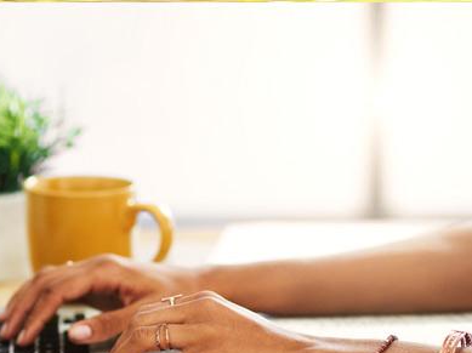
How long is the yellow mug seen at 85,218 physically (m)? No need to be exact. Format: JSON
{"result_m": 0.12}
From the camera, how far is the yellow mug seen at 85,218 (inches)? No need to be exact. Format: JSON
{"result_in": 59}
